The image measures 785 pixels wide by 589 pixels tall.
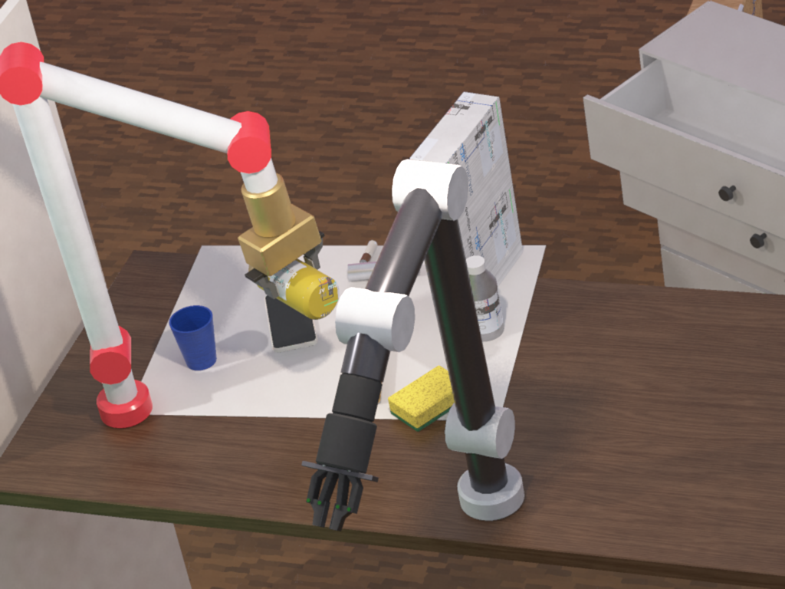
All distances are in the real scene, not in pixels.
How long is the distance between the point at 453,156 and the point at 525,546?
60.0cm

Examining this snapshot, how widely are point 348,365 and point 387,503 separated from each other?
549 mm

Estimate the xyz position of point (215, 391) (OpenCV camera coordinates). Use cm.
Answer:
(-26.4, 14.4, 364.2)

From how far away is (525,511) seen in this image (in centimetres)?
332.7

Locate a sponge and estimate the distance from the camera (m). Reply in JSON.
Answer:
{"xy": [423, 399], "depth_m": 3.501}

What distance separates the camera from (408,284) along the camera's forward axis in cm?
291.9

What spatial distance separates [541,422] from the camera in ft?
11.382

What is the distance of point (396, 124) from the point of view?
19.159 feet

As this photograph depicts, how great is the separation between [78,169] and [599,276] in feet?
4.572

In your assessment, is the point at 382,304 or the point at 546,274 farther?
the point at 546,274

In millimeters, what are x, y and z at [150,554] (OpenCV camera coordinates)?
(-424, 455, 4294)

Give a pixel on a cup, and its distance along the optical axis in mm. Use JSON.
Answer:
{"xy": [195, 336], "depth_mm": 3638}

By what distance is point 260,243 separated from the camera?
343.5cm

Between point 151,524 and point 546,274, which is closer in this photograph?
point 151,524

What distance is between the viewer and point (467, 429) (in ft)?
10.663

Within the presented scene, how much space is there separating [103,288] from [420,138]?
2.363 metres

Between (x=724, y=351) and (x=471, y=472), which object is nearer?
(x=471, y=472)

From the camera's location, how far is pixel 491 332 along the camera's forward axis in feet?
11.904

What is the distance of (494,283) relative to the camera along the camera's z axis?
359.5 cm
